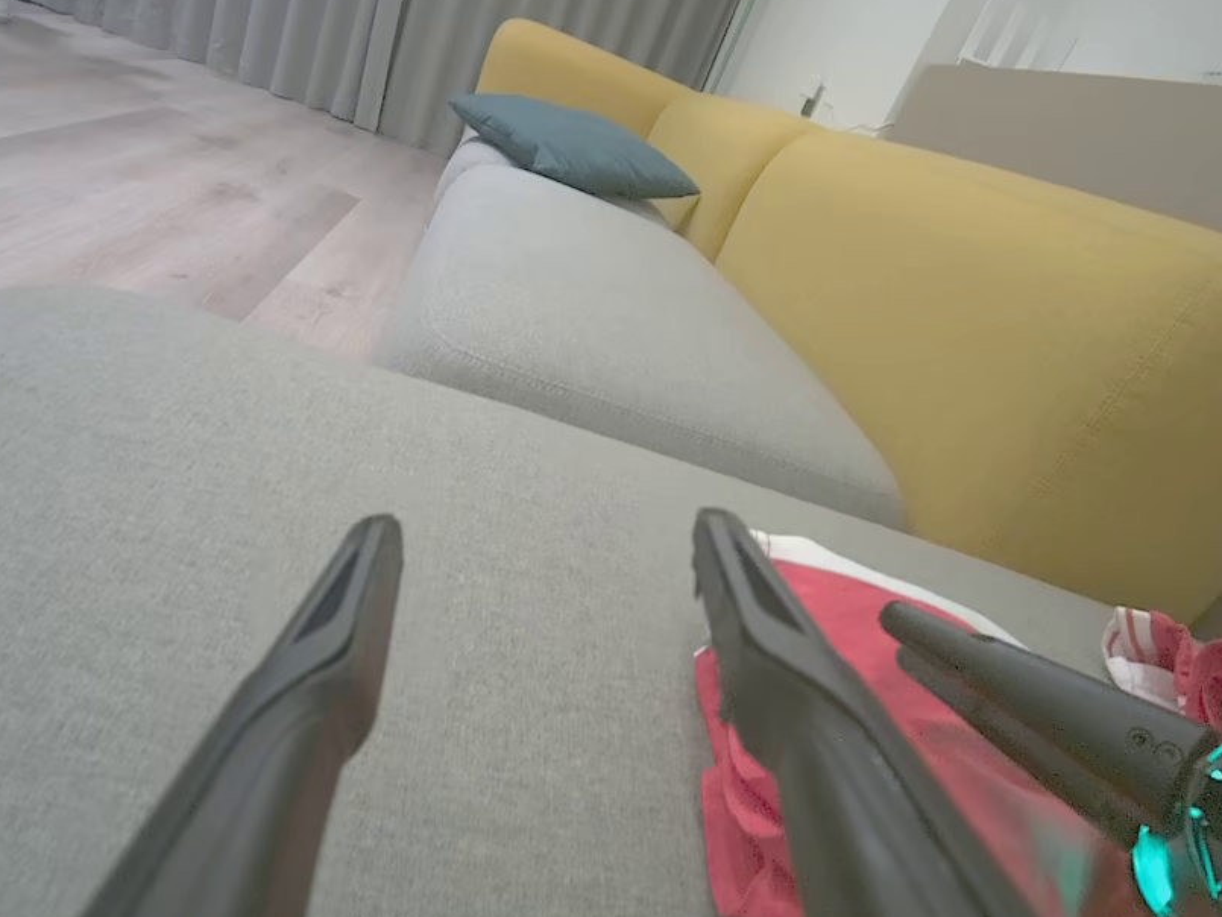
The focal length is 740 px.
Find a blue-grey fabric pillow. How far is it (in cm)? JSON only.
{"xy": [565, 144], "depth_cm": 164.8}
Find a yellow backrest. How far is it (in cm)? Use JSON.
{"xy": [1098, 372], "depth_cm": 66.8}
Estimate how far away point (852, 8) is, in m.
2.136
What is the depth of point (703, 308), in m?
1.024
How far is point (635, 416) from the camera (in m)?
0.692
